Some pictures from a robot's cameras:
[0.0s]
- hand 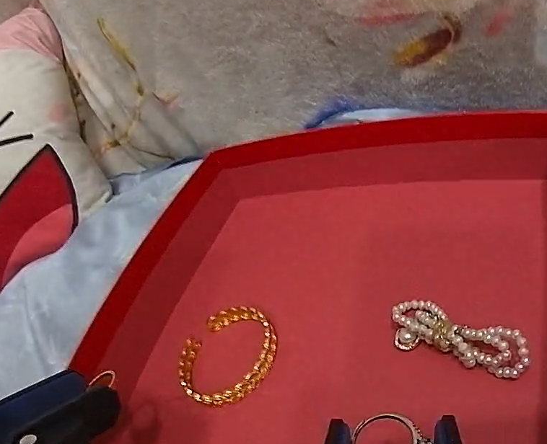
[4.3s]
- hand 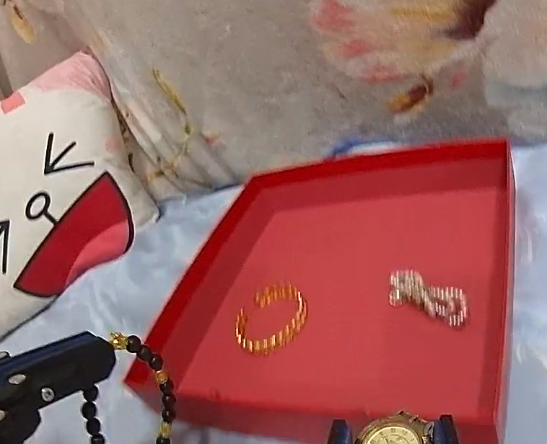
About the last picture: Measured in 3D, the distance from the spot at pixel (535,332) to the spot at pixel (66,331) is 18.9 inches.
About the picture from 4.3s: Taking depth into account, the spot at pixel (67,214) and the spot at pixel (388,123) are 16.0 inches apart.
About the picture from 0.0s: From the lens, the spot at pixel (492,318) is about 7.2 inches away.
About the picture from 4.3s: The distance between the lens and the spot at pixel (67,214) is 21.5 inches.
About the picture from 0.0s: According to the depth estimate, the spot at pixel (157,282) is 10.9 inches from the camera.
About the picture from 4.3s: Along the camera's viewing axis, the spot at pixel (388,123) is 16.1 inches out.
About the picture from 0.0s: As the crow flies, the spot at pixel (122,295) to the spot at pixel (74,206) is 10.4 inches.
